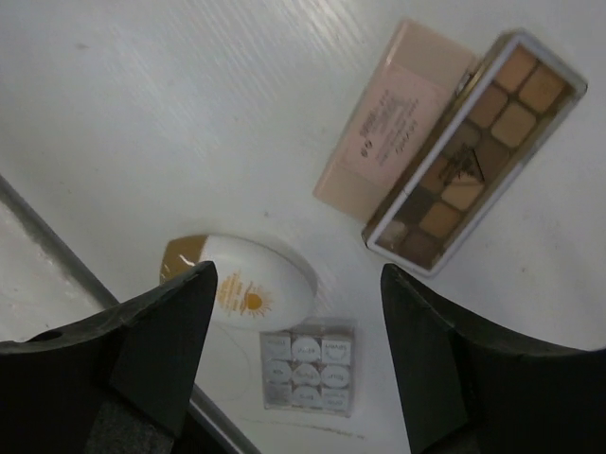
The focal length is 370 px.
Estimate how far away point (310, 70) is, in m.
0.20
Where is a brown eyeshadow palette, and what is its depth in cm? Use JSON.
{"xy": [523, 90], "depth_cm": 18.0}
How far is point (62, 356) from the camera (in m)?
0.06
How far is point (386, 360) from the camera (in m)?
0.26
